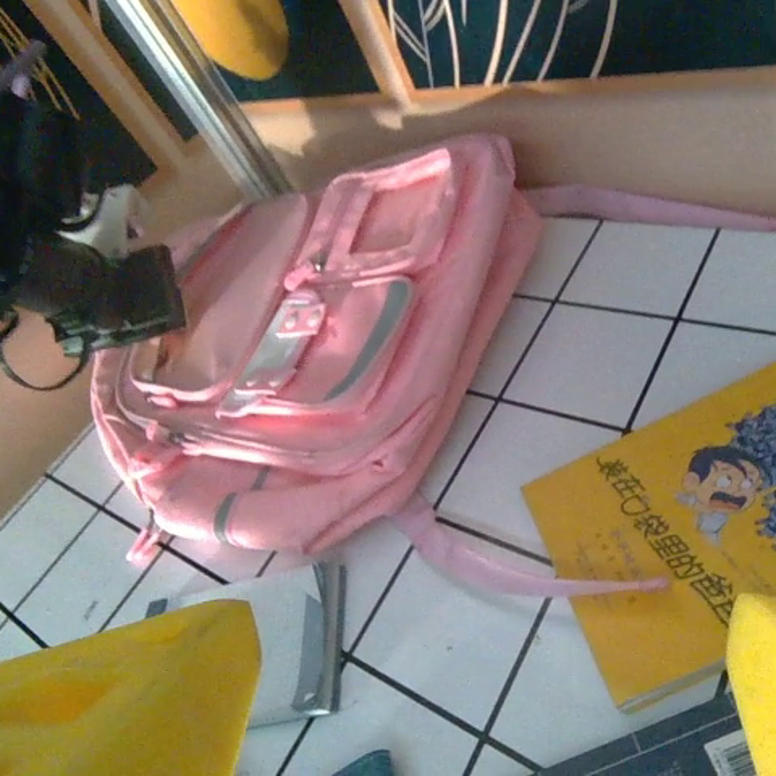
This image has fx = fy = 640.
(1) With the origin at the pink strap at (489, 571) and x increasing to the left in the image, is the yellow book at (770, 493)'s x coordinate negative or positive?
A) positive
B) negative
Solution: B
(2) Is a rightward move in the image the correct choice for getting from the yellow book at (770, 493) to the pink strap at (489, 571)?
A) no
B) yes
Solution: A
